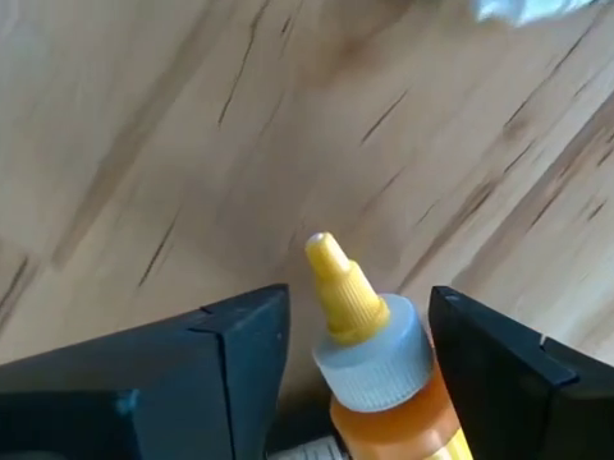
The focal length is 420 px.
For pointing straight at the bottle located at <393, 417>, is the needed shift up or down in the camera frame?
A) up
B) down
B)
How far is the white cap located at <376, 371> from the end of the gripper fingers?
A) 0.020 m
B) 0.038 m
A)
